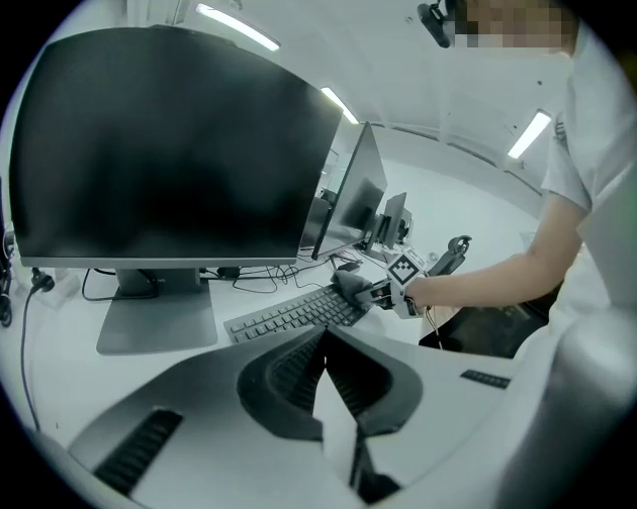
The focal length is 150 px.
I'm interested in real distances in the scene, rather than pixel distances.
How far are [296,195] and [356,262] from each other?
587mm

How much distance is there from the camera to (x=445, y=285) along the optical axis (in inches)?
10.80

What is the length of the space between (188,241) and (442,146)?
4.677m

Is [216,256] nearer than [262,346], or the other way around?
[262,346]

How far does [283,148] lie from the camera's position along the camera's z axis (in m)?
0.199

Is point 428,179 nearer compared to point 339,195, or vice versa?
point 339,195

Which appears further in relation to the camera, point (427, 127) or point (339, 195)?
point (427, 127)

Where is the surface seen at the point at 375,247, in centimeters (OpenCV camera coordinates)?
(50.4, -5.8, 129.4)

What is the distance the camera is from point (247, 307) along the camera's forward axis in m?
0.310

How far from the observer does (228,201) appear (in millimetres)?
191

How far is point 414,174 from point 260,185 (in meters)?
4.129

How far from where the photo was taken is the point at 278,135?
0.605ft

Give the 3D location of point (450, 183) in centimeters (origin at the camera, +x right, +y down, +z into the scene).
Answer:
(296.7, -161.3, 258.6)

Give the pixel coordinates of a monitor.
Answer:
[168, 147]

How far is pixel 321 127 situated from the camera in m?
0.213

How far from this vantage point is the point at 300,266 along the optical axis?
1.866 ft

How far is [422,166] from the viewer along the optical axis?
2.903 metres

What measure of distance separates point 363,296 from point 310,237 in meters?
0.426
